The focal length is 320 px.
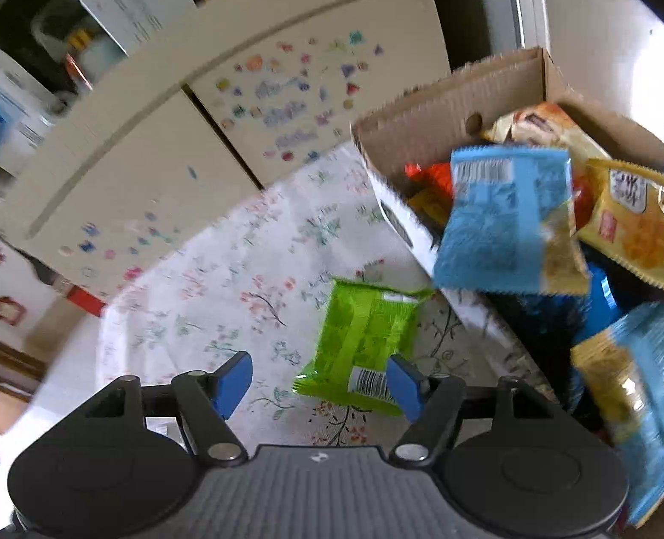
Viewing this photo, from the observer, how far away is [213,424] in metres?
0.06

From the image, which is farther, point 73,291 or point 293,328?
point 73,291

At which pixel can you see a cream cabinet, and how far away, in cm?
(158,165), 25.9 cm

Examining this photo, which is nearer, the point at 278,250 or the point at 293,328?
the point at 293,328

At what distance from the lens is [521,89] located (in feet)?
0.62

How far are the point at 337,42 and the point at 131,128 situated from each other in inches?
7.98

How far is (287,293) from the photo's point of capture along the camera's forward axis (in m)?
0.24

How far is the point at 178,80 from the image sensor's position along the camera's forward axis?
0.21 metres

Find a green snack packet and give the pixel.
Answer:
(363, 336)

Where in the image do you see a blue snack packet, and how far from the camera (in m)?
(508, 221), 0.117 m

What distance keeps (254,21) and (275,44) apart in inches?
1.19

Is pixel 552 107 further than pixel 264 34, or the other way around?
pixel 264 34

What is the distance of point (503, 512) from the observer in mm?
35

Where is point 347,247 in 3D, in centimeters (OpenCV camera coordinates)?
(1.2, -1.7, 24.0)

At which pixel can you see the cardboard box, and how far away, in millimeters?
[448,110], 183 millimeters

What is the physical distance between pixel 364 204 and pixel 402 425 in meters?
0.17

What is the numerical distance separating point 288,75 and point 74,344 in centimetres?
111.2

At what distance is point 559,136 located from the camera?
0.15 m

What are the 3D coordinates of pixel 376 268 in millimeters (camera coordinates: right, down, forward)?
(31, -1, 219)

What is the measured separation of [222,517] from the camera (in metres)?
0.04

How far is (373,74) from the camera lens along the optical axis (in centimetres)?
27.6
